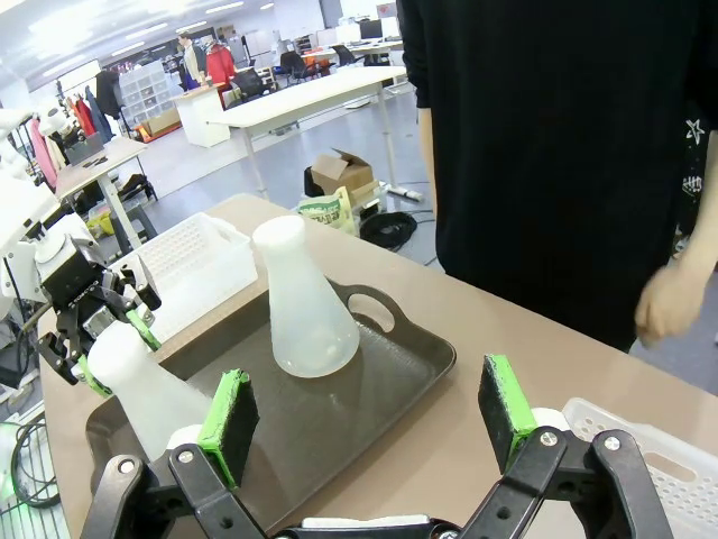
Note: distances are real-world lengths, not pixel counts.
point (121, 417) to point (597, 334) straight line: 634 millimeters
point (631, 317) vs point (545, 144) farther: Point (631, 317)
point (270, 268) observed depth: 382 millimeters
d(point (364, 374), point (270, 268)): 155 millimeters
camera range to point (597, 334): 487 millimeters
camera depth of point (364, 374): 438 millimeters
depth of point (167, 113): 5532 millimeters
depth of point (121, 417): 435 millimeters
